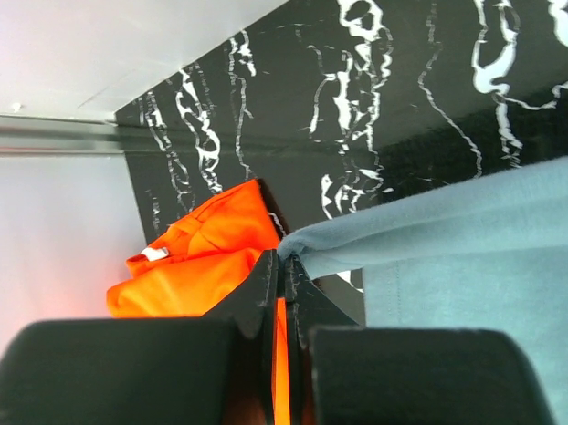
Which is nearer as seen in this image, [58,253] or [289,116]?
[289,116]

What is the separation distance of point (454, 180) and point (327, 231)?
11.5cm

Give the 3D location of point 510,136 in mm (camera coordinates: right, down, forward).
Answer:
(124, -42, 192)

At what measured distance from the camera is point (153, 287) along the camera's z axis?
0.327 metres

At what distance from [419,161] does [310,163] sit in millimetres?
76

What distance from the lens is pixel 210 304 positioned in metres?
0.259

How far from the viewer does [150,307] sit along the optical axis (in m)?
0.335

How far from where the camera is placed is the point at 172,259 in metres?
0.338

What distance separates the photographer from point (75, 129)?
366 millimetres

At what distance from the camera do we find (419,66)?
0.212 meters

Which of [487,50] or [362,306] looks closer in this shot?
[487,50]

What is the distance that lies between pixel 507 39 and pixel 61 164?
389mm

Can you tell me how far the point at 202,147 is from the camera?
0.317m

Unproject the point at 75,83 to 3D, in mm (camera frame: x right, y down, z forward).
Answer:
(-173, -107, 296)

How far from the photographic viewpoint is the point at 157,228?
1.195 ft

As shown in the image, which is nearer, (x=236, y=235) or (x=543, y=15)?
(x=543, y=15)

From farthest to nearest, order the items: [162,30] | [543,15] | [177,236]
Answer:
[177,236]
[162,30]
[543,15]

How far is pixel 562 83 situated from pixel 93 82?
33.1 cm

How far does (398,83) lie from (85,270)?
33.5 centimetres

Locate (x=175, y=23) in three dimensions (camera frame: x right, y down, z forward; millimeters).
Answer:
(-76, -133, 250)

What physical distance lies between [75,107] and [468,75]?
0.335m

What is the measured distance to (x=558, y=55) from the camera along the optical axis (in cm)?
17.7

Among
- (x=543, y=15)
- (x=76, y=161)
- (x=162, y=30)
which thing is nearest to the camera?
(x=543, y=15)
